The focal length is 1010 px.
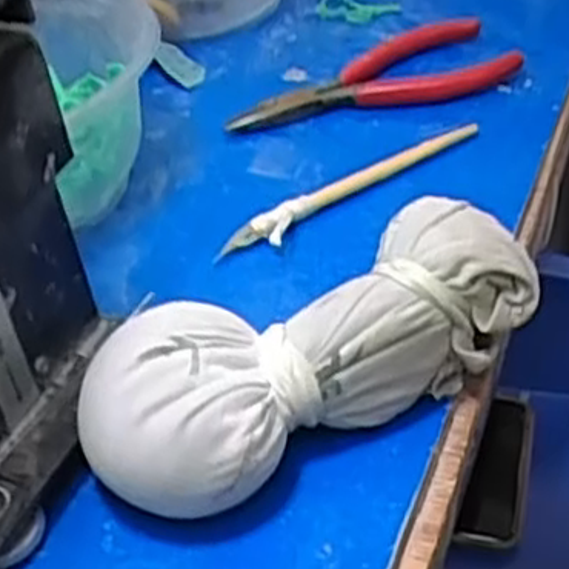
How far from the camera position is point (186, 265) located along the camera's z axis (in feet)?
1.199

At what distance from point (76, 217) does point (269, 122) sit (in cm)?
9.5

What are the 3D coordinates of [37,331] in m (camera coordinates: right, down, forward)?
(-0.071, 0.014, 0.293)

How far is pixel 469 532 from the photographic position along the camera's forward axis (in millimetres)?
416

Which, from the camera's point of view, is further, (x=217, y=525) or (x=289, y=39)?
(x=289, y=39)

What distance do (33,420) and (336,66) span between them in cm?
23.5

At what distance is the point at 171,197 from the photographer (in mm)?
399

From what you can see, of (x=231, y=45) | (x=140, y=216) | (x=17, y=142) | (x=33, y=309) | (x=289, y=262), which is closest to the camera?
(x=17, y=142)

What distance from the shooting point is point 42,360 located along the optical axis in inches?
11.64

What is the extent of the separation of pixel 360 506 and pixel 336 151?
0.180m

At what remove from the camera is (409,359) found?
0.280 m

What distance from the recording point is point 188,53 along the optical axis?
476mm

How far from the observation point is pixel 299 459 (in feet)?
0.933

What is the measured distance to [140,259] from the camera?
0.371m

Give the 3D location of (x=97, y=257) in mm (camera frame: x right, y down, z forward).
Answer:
(-68, -10, 373)

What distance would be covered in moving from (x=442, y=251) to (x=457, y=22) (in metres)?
0.207

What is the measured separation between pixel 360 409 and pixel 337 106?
18.3 cm

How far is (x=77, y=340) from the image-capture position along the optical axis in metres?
0.313

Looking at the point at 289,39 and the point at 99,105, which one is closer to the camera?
the point at 99,105

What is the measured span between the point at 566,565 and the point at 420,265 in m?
0.193

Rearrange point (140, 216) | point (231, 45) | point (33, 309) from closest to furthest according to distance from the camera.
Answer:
1. point (33, 309)
2. point (140, 216)
3. point (231, 45)

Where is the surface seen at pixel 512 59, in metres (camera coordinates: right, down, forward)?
(0.097, -0.096, 0.428)

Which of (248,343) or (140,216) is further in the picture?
(140,216)
